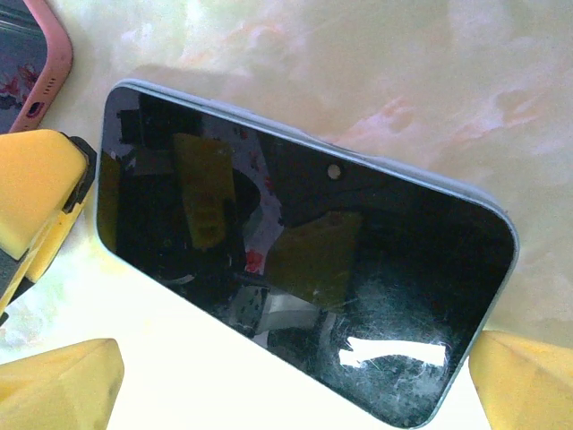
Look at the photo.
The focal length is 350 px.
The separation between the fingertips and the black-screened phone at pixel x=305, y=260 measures 3cm.
